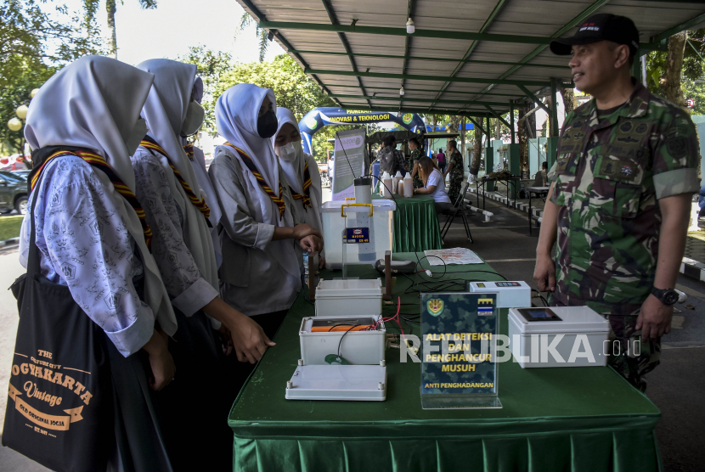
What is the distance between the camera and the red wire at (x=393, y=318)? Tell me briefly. It's 6.3 feet away.
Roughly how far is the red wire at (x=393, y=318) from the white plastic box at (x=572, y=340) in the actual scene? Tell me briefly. 1.9 feet
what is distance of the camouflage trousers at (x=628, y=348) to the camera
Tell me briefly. Close to 6.1 feet.
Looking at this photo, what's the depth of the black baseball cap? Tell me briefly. Somewhere near 6.1 feet.
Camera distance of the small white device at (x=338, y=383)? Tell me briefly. Depth: 4.8 feet.
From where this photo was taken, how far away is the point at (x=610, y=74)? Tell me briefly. 6.2 feet from the camera.
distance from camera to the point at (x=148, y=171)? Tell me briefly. 5.5 feet or so.
